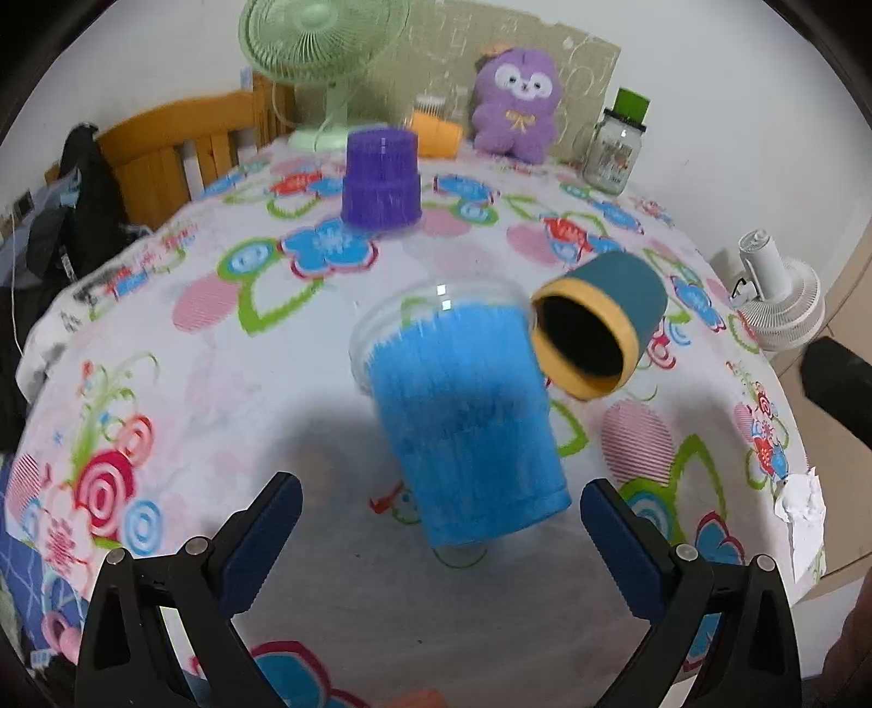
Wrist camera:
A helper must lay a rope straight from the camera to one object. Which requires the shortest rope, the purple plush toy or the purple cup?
the purple cup

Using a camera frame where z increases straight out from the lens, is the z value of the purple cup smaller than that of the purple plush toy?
yes

